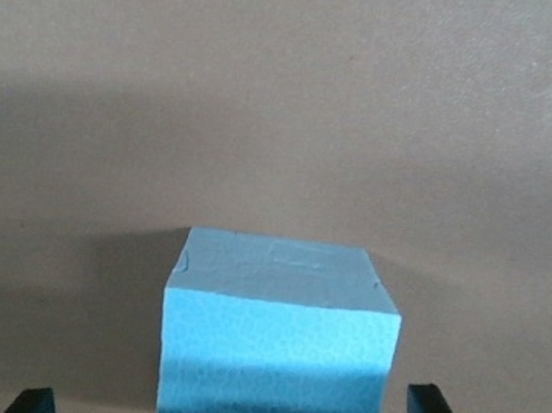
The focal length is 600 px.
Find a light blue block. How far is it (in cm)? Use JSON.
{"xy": [279, 329], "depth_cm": 14.2}
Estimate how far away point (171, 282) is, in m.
0.144
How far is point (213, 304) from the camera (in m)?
0.141
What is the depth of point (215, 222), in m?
0.200
